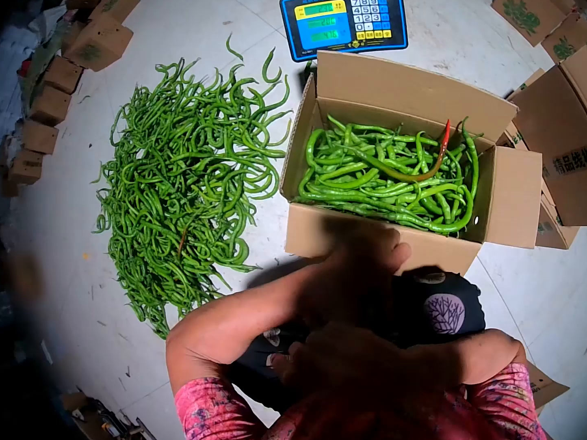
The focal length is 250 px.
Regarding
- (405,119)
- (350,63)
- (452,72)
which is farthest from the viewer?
(452,72)

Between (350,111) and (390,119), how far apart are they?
76 millimetres

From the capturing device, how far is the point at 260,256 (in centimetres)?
75.8

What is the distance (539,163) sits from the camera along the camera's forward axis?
0.873 ft

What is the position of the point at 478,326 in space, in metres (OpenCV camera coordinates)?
(0.232, 0.144, 0.236)

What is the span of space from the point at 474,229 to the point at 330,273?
32.8cm

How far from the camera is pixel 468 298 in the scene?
0.251 metres

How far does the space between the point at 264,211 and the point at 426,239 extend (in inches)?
19.61

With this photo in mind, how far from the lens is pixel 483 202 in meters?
0.366

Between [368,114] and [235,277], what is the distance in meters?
0.610

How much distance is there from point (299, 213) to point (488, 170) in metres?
0.368

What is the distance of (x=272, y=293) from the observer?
0.287 metres

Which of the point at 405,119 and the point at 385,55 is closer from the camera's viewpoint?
the point at 405,119

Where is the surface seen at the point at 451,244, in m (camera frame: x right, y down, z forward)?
(0.266, 0.043, 0.363)

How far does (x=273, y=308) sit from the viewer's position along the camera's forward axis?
0.911 feet

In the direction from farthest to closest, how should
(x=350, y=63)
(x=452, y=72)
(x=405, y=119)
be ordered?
(x=452, y=72)
(x=405, y=119)
(x=350, y=63)

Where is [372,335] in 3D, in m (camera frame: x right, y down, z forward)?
(0.066, 0.103, 0.195)

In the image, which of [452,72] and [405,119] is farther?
[452,72]

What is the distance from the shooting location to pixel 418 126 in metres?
0.399

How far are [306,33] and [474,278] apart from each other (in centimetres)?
87.7

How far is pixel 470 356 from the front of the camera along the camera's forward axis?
0.613 feet

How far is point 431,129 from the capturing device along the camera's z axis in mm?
388
